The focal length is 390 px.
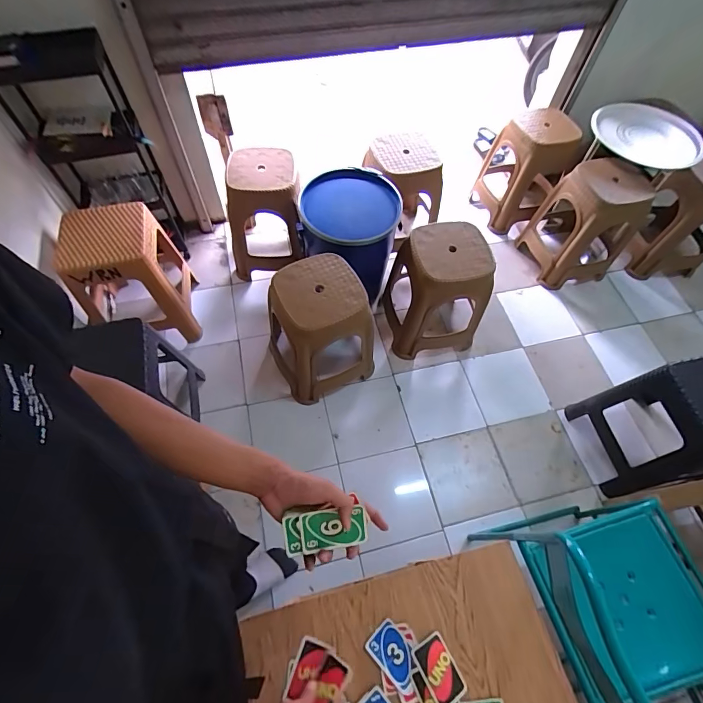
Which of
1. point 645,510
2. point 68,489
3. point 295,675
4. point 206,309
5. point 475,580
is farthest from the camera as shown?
point 206,309

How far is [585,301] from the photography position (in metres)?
1.912

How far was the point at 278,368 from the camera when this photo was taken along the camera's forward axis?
5.002 ft

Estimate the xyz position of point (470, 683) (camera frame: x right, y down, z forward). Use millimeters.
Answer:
(184, 512, 598)

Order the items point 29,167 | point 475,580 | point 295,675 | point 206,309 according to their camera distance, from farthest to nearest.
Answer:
point 206,309 → point 29,167 → point 475,580 → point 295,675

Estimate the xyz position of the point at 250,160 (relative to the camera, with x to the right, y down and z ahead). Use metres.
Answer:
(-0.400, -0.754, 1.530)

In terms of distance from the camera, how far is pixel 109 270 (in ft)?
4.044

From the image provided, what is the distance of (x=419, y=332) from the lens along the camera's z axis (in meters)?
1.482

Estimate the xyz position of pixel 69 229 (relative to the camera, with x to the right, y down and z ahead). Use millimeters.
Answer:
(-964, -417, 1324)

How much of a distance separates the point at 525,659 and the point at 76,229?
1672 mm

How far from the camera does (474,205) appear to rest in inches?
88.67

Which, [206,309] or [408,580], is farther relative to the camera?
[206,309]

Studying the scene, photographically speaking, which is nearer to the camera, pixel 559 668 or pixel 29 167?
pixel 559 668

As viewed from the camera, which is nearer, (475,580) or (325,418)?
(475,580)

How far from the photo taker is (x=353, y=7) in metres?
1.450

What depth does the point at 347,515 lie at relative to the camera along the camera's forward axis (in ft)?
1.596

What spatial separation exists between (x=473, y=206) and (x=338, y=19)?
1189 mm

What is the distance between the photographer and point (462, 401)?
1.553 metres

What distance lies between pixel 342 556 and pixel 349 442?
0.391m

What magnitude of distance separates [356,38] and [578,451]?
182.5cm

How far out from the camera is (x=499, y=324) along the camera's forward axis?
5.542 feet

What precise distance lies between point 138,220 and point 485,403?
1458 millimetres

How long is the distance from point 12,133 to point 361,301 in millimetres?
1227
